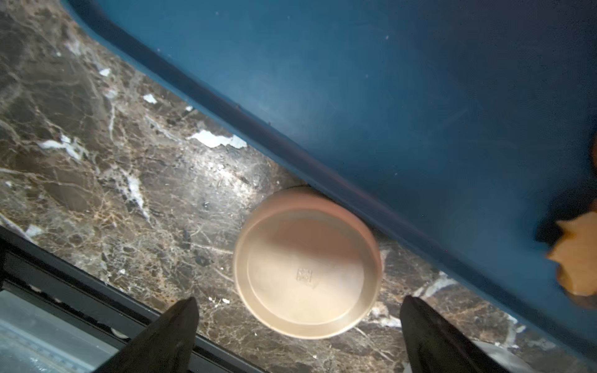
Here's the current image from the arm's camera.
How far forward until the jaws are level with the blue tray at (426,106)? Tell me briefly.
The blue tray: 3.9 centimeters.

Tell me the gap between the fingertips and the brown lid at (332,286). Tell me briefly.
The fingertips are 2.1 centimeters from the brown lid at (332,286).

How far is the blue tray laterally from where the fingertips are? Tell me briefly.
Roughly 5.9 centimeters to the right for the blue tray.

From the hand camera, give the blue tray's vertical offset from the gripper centerline. Tell me briefly.
That's 7.8 centimeters up, gripper frame.

